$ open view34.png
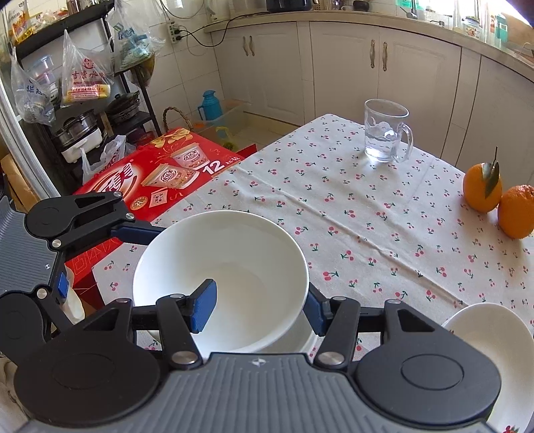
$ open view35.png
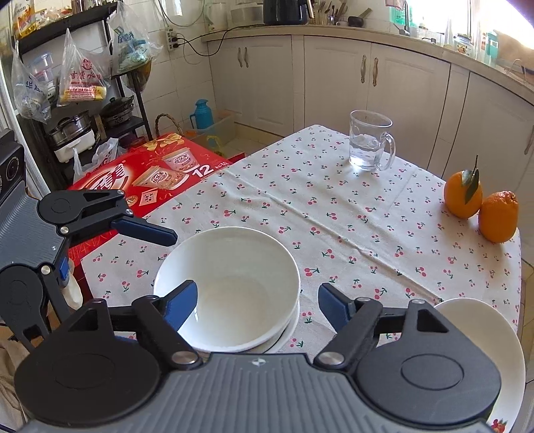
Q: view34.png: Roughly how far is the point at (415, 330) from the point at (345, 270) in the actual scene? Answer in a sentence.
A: The distance is about 204 millimetres.
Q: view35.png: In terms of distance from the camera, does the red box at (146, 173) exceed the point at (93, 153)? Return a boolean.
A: False
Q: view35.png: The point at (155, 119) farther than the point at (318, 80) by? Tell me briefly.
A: 364 millimetres behind.
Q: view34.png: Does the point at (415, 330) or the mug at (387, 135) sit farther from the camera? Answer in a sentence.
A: The mug at (387, 135) is the more distant one.
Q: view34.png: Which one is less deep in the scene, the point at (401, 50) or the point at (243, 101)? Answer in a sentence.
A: Pretty sure it's the point at (401, 50).
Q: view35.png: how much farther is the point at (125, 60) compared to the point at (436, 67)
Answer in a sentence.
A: It's 200 millimetres farther away.
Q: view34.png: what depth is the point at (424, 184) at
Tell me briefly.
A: Roughly 348 millimetres from the viewpoint.
